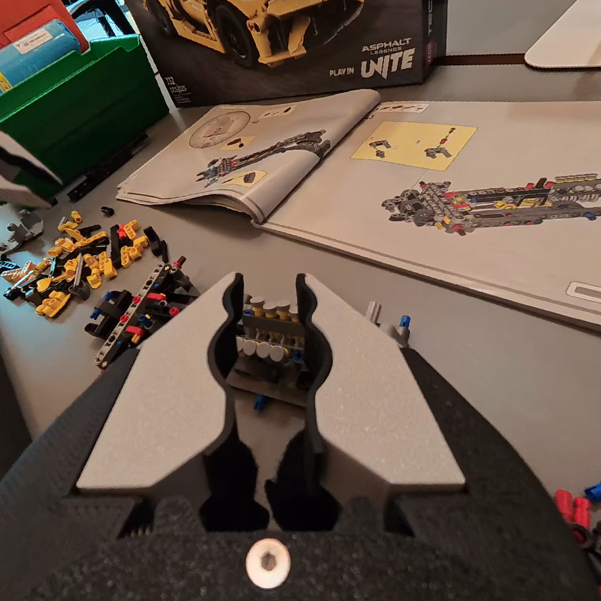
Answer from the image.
Q1. Camera distance of the part-built chassis at <143, 313>?
a. 260 cm b. 25 cm c. 54 cm d. 119 cm
A1. b.

Q2. what depth is the open instruction booklet at <449, 186> at
a. 17 cm b. 42 cm c. 11 cm d. 27 cm
A2. d.

Q3. Work out how far pixel <313, 79> is from the camera's viewpoint.
a. 28 cm b. 43 cm
A3. b.

Q4. Camera-to-pixel <540, 223> range?
a. 88 cm b. 174 cm c. 23 cm d. 45 cm
A4. c.

Q5. I'd like the distance from the camera to pixel <321, 127>.
a. 35 cm b. 17 cm c. 8 cm d. 4 cm
A5. a.

Q6. Answer this for the image: pixel <293, 492> closer to the camera than pixel <37, 354>?
a. Yes b. No
A6. a.

Q7. Checking: how far is pixel <301, 379> from my camera right now?
a. 10 cm b. 19 cm
A7. b.

Q8. What's the range from the camera to pixel <84, 408>?
a. 7 cm b. 4 cm
A8. a.

